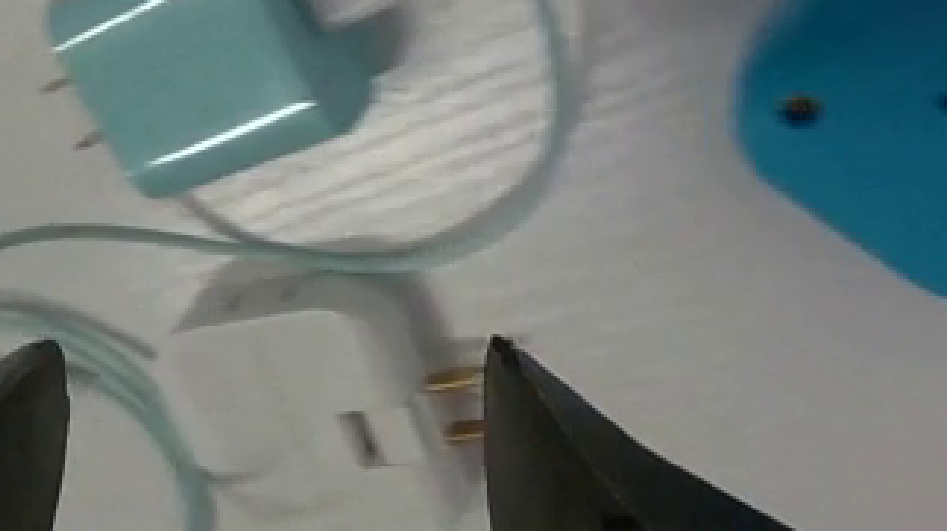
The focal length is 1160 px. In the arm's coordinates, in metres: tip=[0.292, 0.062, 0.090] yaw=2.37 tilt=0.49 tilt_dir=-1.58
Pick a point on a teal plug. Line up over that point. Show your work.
Teal plug: pixel (192, 48)
Where the gripper would land: (435, 125)
Gap right in the picture ≈ -0.034 m
Gap up in the picture ≈ 0.021 m
Picture right, in the arm's axes = (cos(yaw), sin(yaw)) = (cos(2.37), sin(2.37)) = (-0.717, 0.697)
Picture up, in the arm's axes = (-sin(yaw), cos(yaw)) = (-0.697, -0.717)
Move = gap right × picture right + gap up × picture up = -0.034 × (-0.717, 0.697) + 0.021 × (-0.697, -0.717) = (0.010, -0.039) m
Goal = tip + move = (0.292, 0.062) + (0.010, -0.039) = (0.302, 0.023) m
Distance to move = √(0.010² + (-0.039)²) = 0.040 m
Already lined up (within 0.02 m)? 0.040 ≥ 0.02, so no
